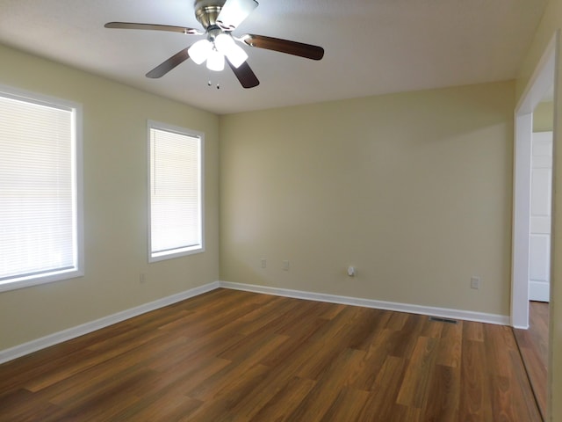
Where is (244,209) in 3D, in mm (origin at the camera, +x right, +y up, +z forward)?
(-521, 19, 5164)

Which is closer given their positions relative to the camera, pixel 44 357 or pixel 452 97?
pixel 44 357

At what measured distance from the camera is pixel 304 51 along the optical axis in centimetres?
213

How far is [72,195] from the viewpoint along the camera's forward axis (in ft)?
11.2

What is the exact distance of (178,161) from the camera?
15.2 feet

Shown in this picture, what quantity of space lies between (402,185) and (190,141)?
9.09 feet

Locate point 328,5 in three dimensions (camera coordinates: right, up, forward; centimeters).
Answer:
(30, 128, 225)

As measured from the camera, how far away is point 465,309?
3.91m

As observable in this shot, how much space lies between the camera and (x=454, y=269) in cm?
395

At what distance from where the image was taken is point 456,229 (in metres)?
3.93

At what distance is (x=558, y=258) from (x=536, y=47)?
1600mm

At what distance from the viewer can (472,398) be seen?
7.84 ft

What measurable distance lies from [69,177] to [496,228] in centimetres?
428

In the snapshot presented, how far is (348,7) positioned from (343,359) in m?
2.59

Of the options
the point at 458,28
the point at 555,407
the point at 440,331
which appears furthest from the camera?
the point at 440,331

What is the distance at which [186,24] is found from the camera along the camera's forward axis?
98.4 inches

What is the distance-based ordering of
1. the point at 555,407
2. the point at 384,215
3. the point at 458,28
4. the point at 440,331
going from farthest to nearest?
the point at 384,215 > the point at 440,331 > the point at 458,28 > the point at 555,407

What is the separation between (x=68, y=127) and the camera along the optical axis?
3.38 m

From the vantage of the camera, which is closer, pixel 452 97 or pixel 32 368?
pixel 32 368

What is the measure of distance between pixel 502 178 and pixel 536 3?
194 cm

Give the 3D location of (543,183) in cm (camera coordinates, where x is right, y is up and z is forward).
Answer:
(331, 35, 456)

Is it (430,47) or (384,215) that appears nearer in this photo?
(430,47)

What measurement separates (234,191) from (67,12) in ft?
10.3
